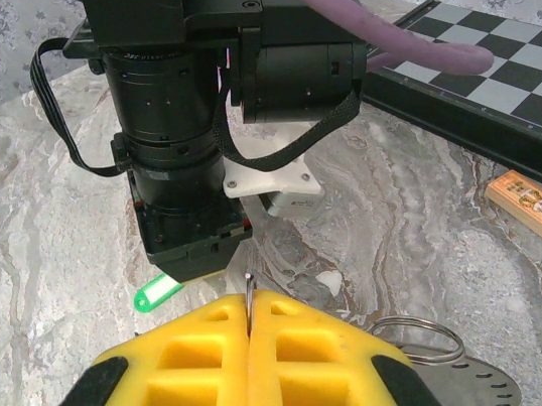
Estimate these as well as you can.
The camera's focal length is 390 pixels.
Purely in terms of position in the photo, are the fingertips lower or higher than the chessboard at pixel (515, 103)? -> Lower.
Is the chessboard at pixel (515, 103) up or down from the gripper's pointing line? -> Down.
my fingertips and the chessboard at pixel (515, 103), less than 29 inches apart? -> Yep.
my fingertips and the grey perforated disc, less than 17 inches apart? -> Yep.
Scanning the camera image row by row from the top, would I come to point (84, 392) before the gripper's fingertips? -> Nope.
